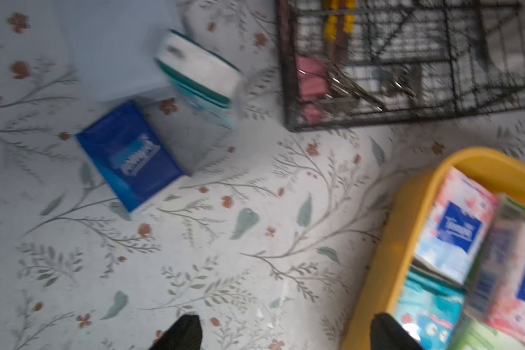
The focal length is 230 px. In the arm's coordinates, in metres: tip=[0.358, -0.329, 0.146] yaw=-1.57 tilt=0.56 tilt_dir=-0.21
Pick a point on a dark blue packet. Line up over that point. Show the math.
Dark blue packet: pixel (129, 155)
Spot straight below the gripper: (263, 259)
Error right in the image ≈ -0.109 m
Error up in the image ≈ 0.086 m
Image right, in the arm's axes = (cos(yaw), sin(yaw)) = (cos(-1.57), sin(-1.57)) = (0.001, -1.000)
Image up, in the arm's axes = (-sin(yaw), cos(yaw)) = (1.000, 0.001)
Move = error right × image right + error up × image up = -0.109 × (0.001, -1.000) + 0.086 × (1.000, 0.001) = (0.086, 0.109) m
Goal = tip + move = (0.358, -0.329) + (0.086, 0.109) = (0.444, -0.220) m
Length of the move = √(0.086² + 0.109²) = 0.139 m
Already lined up (within 0.02 m)? 0.139 ≥ 0.02, so no
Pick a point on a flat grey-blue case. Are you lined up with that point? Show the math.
Flat grey-blue case: pixel (110, 38)
Spot straight below the gripper: (263, 259)
Error right in the image ≈ -0.126 m
Error up in the image ≈ 0.174 m
Image right, in the arm's axes = (cos(yaw), sin(yaw)) = (cos(-1.57), sin(-1.57)) = (0.001, -1.000)
Image up, in the arm's axes = (-sin(yaw), cos(yaw)) = (1.000, 0.001)
Move = error right × image right + error up × image up = -0.126 × (0.001, -1.000) + 0.174 × (1.000, 0.001) = (0.174, 0.126) m
Goal = tip + move = (0.358, -0.329) + (0.174, 0.126) = (0.532, -0.203) m
Length of the move = √(0.174² + 0.126²) = 0.215 m
Lined up (within 0.02 m)? 0.215 ≥ 0.02, so no
